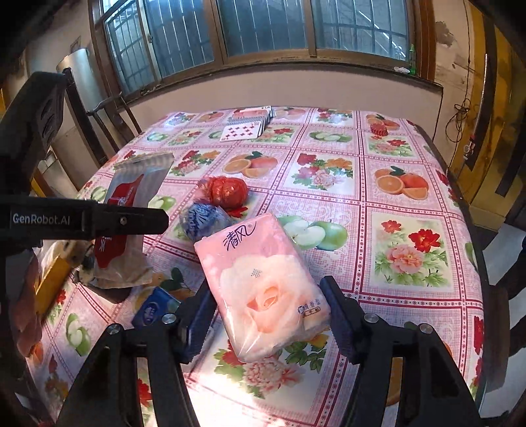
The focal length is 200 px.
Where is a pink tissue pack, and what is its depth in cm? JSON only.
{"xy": [263, 282], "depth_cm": 10.1}
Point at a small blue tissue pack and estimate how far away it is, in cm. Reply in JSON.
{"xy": [154, 309], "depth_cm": 15.5}
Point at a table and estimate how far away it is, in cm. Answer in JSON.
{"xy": [411, 295], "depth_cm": 14.6}
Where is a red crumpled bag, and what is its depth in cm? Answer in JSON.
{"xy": [227, 191], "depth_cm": 24.4}
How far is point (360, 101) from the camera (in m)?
0.907
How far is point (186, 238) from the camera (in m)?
0.239
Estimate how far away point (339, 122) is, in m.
0.404
